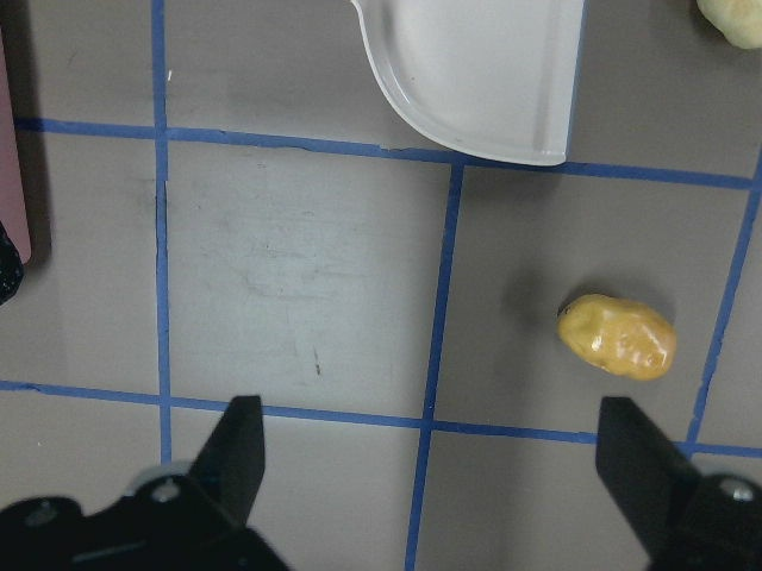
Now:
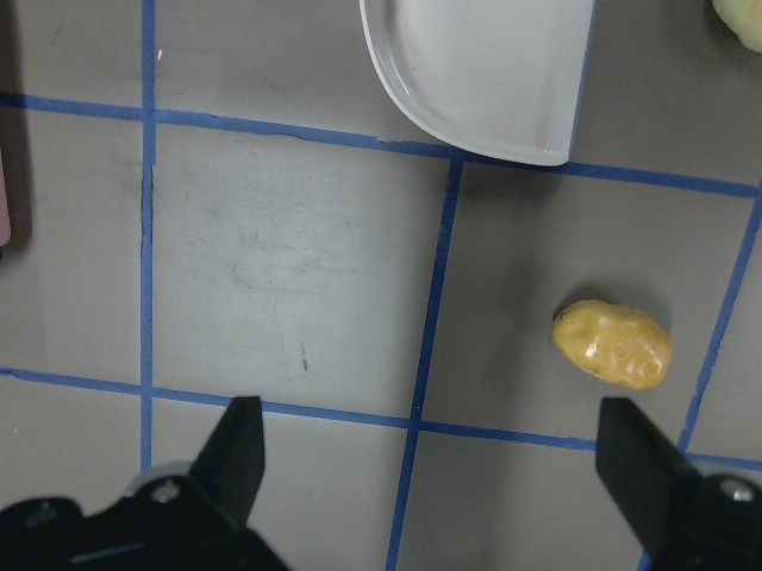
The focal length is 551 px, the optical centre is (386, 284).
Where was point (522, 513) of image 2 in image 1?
[536, 508]
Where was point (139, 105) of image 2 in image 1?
[152, 124]
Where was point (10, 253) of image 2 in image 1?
[31, 272]
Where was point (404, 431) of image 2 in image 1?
[417, 431]
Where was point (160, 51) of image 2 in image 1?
[170, 72]
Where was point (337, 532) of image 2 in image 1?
[355, 534]
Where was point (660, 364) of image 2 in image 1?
[665, 354]
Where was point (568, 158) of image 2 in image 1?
[566, 158]
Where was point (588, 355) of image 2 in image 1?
[594, 347]
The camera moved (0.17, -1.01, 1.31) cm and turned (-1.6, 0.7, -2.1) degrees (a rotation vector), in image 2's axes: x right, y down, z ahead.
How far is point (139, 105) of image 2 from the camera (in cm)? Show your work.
Same point in image 1: (152, 124)
Lens distortion: small
Without the rotation = (152, 124) rotated by (1.6, -0.7, 2.1) degrees = (148, 98)
Disparity in x = 148 - 139 = 9 px, too small to triangulate
Depth by eye ~ 43.3 cm
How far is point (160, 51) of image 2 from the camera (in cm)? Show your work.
Same point in image 1: (170, 72)
Lens distortion: small
Without the rotation = (170, 72) rotated by (1.6, -0.7, 2.1) degrees = (168, 45)
Disparity in x = 168 - 160 = 8 px, too small to triangulate
Depth by eye ~ 42.5 cm
